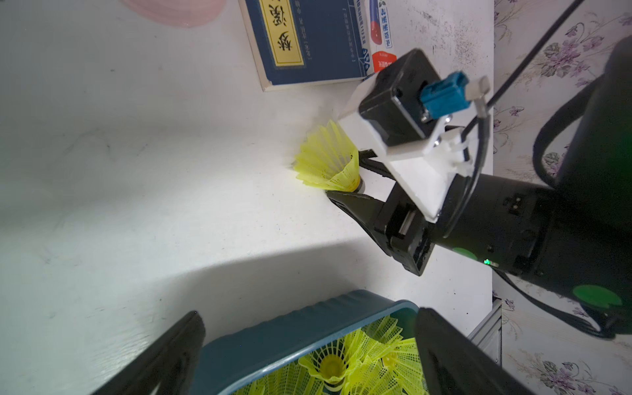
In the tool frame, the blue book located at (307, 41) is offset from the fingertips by 0.4 cm to the left, 11.4 cm up and 17.6 cm forward.
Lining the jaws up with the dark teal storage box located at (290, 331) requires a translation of 1.7 cm to the left and 8.0 cm down.
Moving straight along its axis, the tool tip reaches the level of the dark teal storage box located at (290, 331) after 4.8 cm.
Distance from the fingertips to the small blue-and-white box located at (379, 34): 27.7 cm.
